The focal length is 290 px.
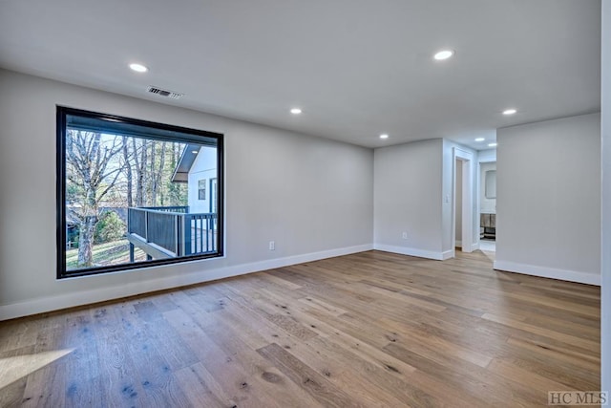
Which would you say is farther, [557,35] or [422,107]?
[422,107]

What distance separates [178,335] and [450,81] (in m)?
3.31

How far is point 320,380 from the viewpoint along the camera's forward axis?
1.78 m

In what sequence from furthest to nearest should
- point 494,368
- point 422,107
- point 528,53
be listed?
point 422,107 > point 528,53 > point 494,368

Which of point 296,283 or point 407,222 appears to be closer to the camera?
point 296,283

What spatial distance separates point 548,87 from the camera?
9.55 ft

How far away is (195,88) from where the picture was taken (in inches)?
118

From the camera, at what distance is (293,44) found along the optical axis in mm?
2166

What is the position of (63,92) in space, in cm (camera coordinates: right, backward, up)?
(-239, -286, 110)

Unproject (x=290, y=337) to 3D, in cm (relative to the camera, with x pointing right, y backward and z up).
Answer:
(-12, -231, -107)

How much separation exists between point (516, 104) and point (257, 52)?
10.1ft

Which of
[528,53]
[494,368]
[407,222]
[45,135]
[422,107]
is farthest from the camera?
[407,222]

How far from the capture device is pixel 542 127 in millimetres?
4105

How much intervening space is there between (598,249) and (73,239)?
617cm

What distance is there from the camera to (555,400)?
1.60 metres

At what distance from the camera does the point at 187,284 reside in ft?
12.0

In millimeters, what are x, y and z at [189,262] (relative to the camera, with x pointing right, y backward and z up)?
(-1493, -3730, -750)

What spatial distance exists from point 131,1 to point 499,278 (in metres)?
4.91

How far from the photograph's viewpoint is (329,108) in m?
3.63

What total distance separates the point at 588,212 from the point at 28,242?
635 cm

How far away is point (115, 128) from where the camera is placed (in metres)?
3.26

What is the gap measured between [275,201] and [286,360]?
282 centimetres

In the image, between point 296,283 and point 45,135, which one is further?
point 296,283
